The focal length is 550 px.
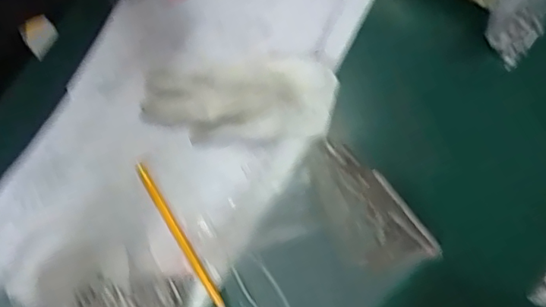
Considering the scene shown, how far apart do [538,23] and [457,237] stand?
8.38 inches

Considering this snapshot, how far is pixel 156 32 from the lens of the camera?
0.523 metres

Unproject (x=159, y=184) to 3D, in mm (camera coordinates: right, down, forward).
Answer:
(-104, 28, 487)

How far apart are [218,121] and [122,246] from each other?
0.139 metres

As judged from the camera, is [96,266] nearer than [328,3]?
Yes

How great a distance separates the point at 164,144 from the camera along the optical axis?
0.492 m

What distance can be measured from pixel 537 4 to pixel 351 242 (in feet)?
0.887

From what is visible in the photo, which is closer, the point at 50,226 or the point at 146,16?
the point at 50,226

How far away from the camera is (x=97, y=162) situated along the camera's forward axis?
480 millimetres

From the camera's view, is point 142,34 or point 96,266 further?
point 142,34

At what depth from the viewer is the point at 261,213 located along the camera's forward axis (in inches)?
19.44

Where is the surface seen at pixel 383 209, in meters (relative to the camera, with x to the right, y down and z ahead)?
(0.095, 0.050, 0.495)

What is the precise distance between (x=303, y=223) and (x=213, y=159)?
99 mm

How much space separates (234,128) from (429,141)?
217 millimetres

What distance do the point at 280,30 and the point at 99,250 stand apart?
26.2 cm

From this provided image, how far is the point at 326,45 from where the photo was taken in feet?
1.747

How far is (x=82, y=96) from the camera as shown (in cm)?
49.8

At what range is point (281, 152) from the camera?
49.7 cm

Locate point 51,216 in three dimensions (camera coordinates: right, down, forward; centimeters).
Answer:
(-19.5, 5.6, 46.6)

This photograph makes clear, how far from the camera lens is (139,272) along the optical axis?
0.464 metres

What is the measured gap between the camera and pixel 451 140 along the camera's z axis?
1.888 feet
